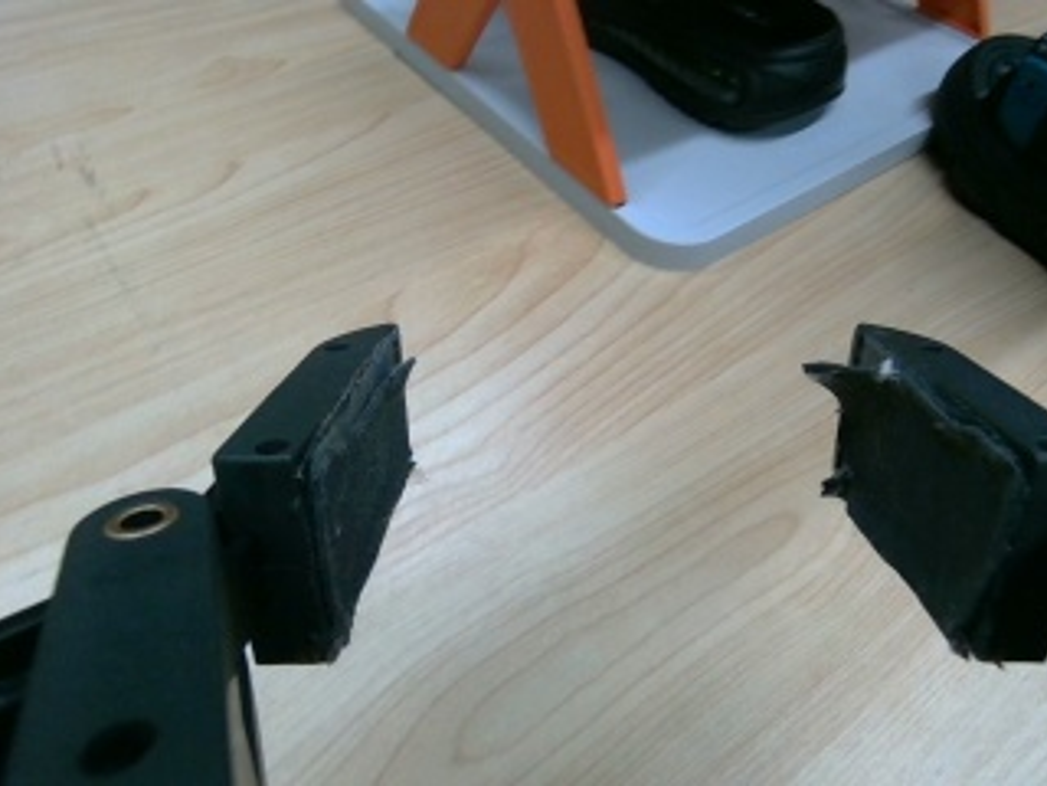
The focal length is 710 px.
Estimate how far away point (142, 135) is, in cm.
27.7
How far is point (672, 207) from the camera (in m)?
0.258
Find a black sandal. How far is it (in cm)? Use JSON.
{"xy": [741, 57], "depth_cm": 27.8}
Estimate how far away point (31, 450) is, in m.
0.190
